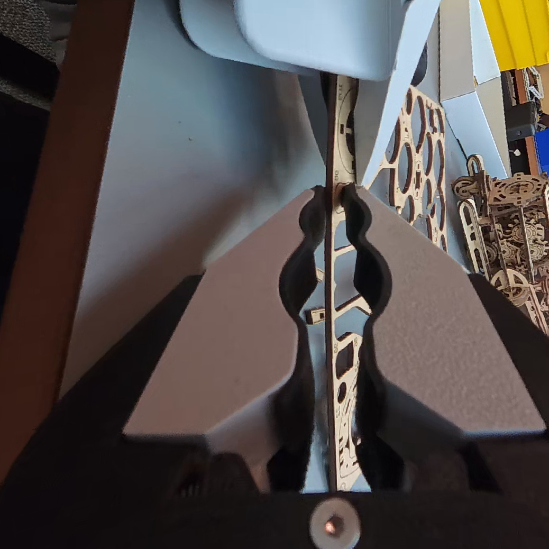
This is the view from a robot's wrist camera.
The real-world distance between point (414,189) and the assembled wooden model at (532,261) is approximately 22 cm.
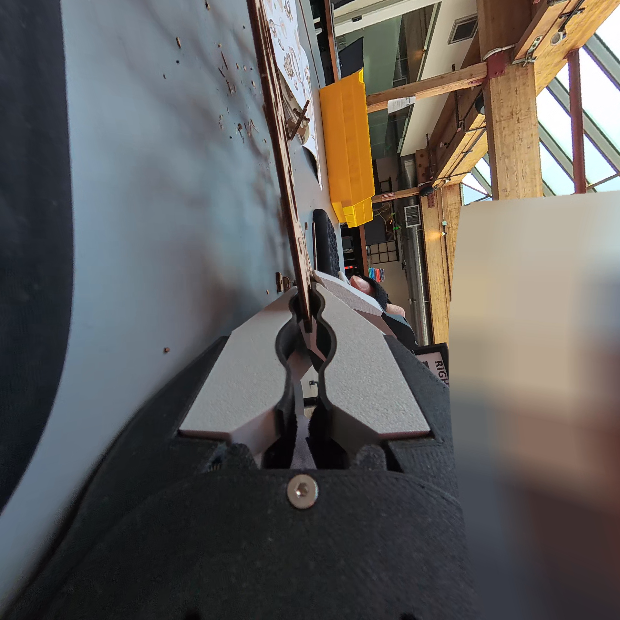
The real-world distance between the grey table at (151,201) and the thin laser-cut wooden sheet at (285,168) is approximately 5 cm.
